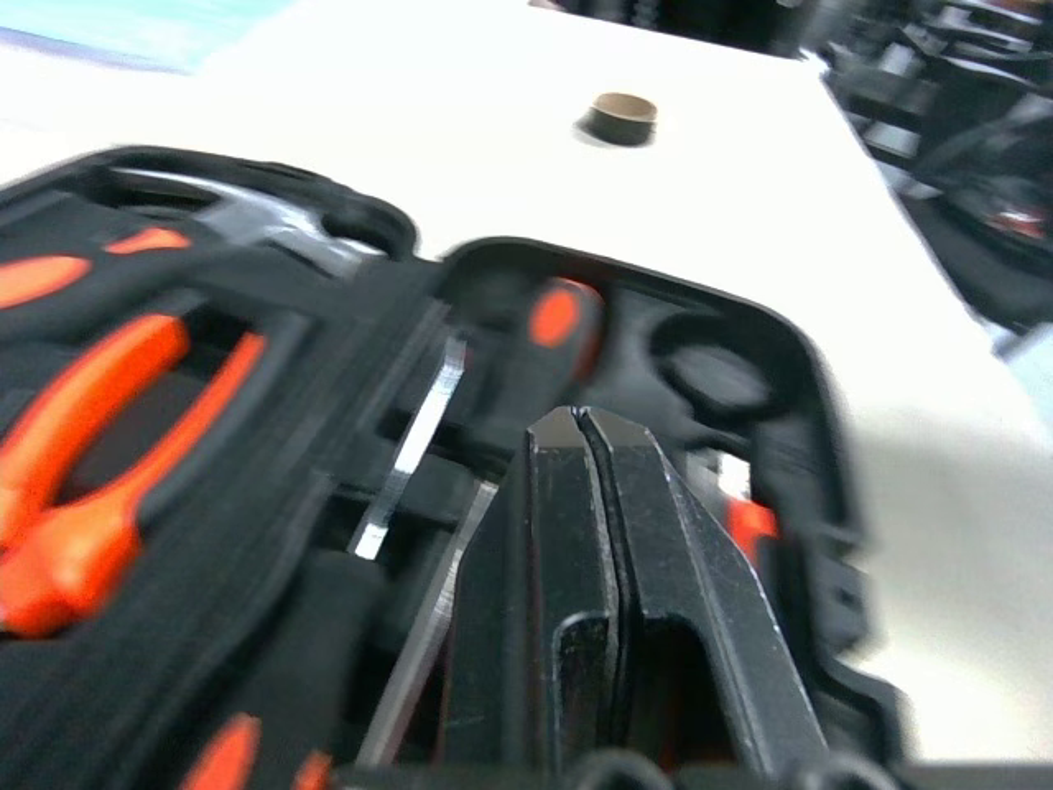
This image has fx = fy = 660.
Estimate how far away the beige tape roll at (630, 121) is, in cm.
40.8
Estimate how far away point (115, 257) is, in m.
0.190
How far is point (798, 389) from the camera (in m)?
0.213
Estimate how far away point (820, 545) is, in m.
0.162
